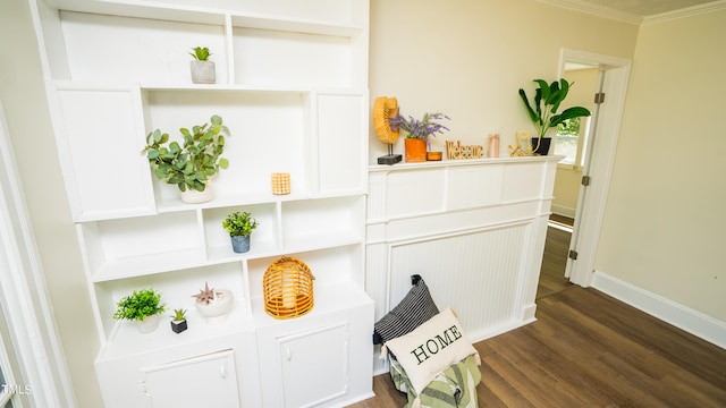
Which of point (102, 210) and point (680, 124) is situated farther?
point (680, 124)

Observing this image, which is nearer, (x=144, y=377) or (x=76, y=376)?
(x=76, y=376)

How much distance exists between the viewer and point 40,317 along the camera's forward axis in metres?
1.00

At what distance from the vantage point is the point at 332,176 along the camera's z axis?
1.66m

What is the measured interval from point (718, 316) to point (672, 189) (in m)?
1.02

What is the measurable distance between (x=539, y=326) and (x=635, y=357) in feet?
2.05

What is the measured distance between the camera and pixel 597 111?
3.09 meters

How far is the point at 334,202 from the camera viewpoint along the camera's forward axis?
1.92 meters

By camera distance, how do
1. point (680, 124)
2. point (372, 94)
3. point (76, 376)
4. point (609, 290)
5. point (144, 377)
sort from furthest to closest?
point (609, 290), point (680, 124), point (372, 94), point (144, 377), point (76, 376)

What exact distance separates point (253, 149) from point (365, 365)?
1370 millimetres

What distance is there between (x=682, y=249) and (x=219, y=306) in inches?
138

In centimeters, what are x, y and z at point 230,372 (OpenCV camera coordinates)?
(-63, 80, 156)

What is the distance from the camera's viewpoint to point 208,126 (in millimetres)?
1574

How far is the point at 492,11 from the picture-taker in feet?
6.98

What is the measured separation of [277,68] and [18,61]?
92cm

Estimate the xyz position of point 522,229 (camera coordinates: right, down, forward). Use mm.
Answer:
(1241, 199, 2553)

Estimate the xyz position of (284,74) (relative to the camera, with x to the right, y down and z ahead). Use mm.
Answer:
(-397, -655, 1653)

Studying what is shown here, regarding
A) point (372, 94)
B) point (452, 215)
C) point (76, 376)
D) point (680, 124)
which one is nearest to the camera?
point (76, 376)

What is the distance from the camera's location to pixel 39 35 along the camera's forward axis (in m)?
1.12

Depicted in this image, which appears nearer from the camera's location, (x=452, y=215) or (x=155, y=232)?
(x=155, y=232)

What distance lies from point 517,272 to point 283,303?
1.92 metres

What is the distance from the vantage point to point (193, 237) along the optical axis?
165 cm

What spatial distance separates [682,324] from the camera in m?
2.72
